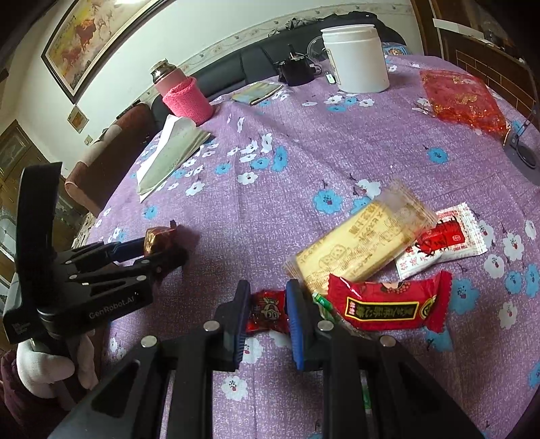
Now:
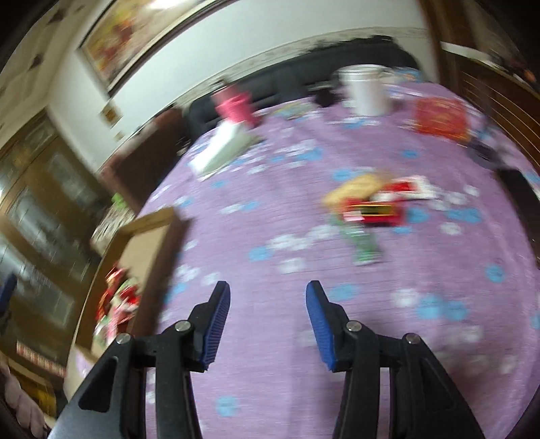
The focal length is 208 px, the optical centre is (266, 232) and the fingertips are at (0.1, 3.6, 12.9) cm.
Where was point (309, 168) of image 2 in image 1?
[268, 186]
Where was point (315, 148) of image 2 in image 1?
[278, 148]
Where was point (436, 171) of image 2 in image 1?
[480, 190]
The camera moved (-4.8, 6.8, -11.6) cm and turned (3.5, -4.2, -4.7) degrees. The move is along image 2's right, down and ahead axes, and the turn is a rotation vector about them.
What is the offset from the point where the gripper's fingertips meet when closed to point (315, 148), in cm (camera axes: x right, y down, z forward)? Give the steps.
Match in image 1: (278, 148)
Lens distortion: too large to triangulate
Estimated depth ≈ 31.7 cm
Right of the camera ≈ 8.0 cm
Down from the camera ≈ -13.9 cm
From the fingertips = (right, down, depth) − fingertips = (8.0, -13.9, 31.7) − (0.1, 3.6, 12.9) = (7.9, -17.5, 18.8) cm
Between the fingers? no
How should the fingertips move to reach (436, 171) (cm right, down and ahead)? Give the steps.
Match in image 1: (480, 190)
Lens distortion: too large to triangulate
Estimated depth ≈ 19.8 cm
Right of the camera ≈ 22.7 cm
Down from the camera ≈ -8.2 cm
From the fingertips = (right, down, depth) − fingertips = (22.7, -8.2, 19.8) − (0.1, 3.6, 12.9) = (22.6, -11.8, 6.9) cm
Between the fingers? no
